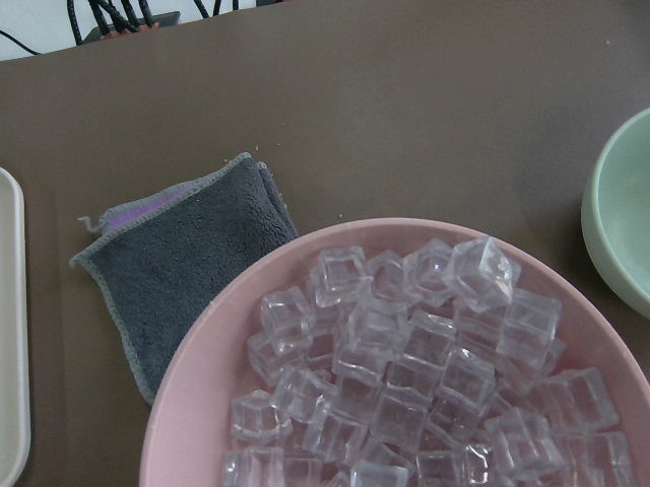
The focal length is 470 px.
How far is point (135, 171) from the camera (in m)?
0.330
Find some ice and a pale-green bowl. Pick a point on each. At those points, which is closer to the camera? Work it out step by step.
Ice: at (481, 276), depth ~ 20.7 cm
Pale-green bowl: at (616, 193), depth ~ 28.0 cm
Comparison: 20.7 < 28.0
Closer: ice
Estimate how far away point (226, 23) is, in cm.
36.3
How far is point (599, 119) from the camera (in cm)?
31.9
